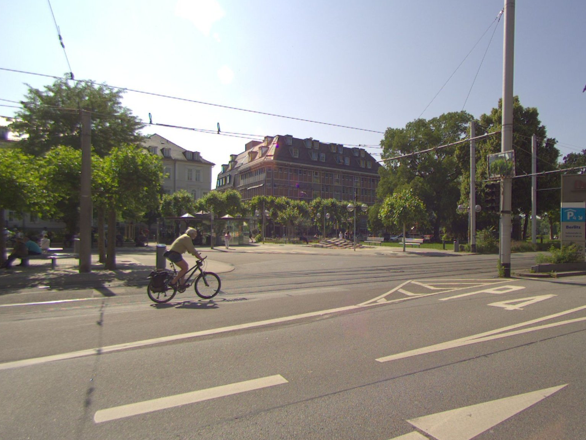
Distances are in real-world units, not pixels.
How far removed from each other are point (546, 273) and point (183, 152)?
6712cm

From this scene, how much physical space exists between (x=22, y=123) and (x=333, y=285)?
33.7 metres

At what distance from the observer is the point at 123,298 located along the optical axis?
1002 centimetres

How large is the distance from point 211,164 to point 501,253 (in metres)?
66.5

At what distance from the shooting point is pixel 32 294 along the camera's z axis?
34.8ft

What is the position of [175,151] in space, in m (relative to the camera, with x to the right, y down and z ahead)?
(-22.05, -12.47, 73.20)

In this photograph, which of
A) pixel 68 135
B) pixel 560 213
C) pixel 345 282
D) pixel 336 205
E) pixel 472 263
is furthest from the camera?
pixel 336 205

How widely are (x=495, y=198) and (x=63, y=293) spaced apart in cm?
1408

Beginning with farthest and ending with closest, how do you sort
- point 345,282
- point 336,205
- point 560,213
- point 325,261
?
point 336,205 → point 325,261 → point 560,213 → point 345,282

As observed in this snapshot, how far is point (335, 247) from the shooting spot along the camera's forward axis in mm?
34685

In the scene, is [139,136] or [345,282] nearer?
[345,282]

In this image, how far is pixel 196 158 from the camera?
73.5m

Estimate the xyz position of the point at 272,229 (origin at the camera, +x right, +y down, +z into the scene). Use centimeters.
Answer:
(-404, 190, 7735)

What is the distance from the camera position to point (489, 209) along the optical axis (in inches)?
529

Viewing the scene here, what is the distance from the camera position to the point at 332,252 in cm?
2852

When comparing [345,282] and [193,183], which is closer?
[345,282]

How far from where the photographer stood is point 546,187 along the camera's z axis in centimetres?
3530

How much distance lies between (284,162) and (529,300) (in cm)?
7387

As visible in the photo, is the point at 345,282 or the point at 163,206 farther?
the point at 163,206

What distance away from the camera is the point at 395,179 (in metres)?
58.9

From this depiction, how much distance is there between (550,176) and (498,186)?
27.7 metres

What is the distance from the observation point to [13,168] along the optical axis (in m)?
16.2

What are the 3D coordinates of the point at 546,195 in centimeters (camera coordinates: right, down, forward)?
(2601, -239, 3667)
